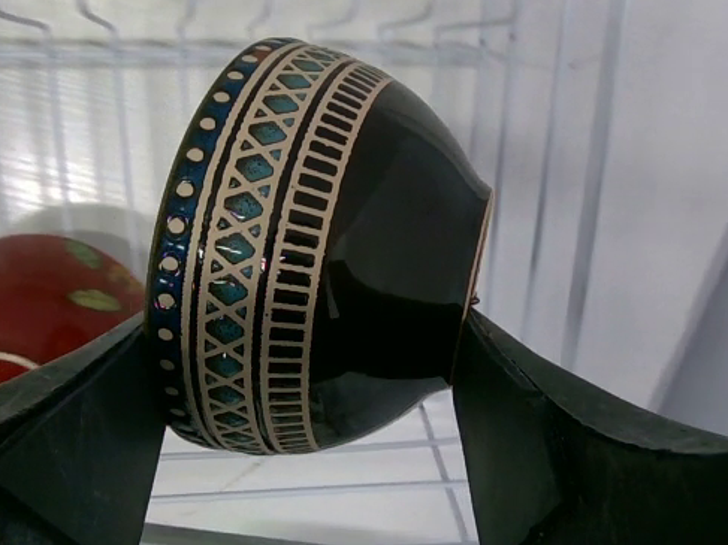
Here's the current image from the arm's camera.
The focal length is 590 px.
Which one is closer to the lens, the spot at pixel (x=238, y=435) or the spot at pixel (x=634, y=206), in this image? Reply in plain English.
The spot at pixel (x=238, y=435) is nearer.
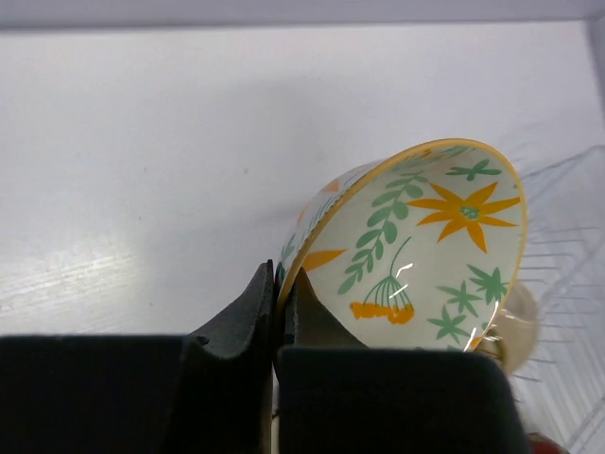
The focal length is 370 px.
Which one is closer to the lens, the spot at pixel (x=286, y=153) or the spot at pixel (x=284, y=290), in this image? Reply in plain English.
The spot at pixel (x=284, y=290) is nearer.
